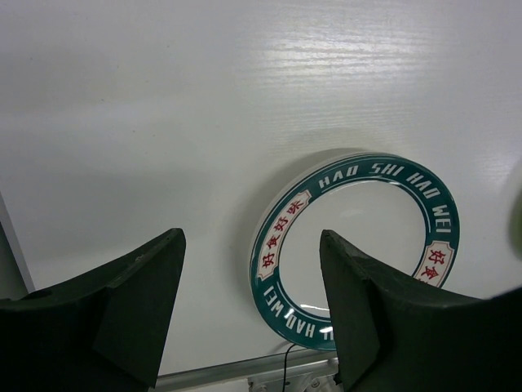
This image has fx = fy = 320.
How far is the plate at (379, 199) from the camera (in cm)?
26.5
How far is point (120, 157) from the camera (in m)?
0.234
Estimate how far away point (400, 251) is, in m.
0.315
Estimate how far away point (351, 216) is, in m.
0.285
